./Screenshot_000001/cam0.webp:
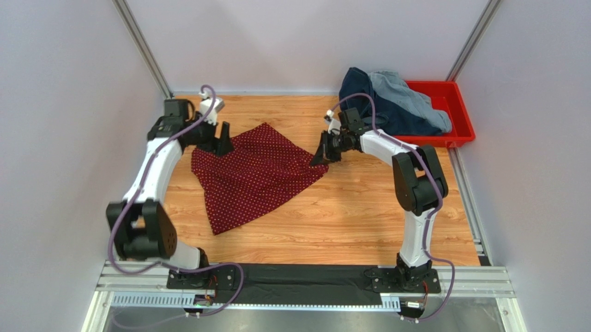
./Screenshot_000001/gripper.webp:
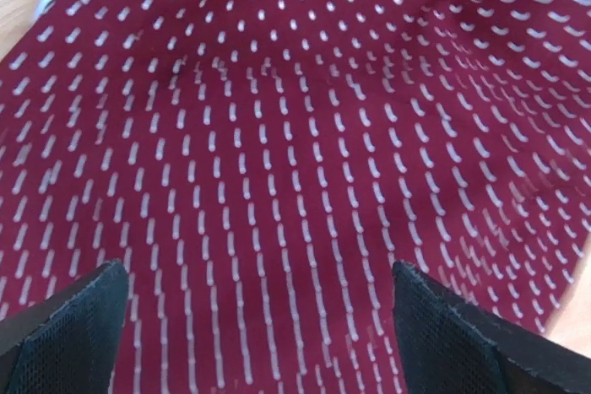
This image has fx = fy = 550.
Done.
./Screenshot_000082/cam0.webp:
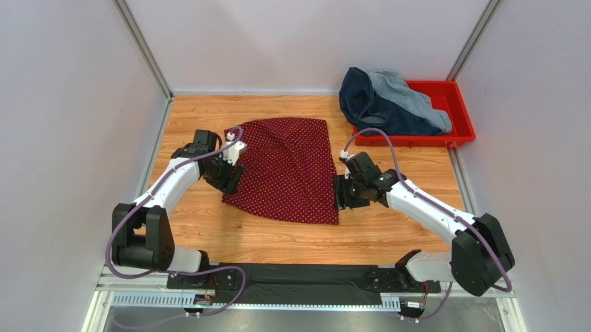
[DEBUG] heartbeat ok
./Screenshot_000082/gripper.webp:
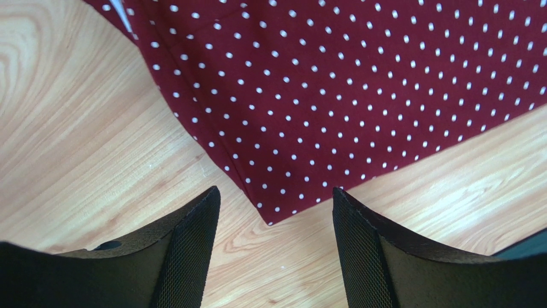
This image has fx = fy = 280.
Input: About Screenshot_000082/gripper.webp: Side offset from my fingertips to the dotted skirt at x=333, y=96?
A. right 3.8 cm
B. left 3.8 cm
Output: A
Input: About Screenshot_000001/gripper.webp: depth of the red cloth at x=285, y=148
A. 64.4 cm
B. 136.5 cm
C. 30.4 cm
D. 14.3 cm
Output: C
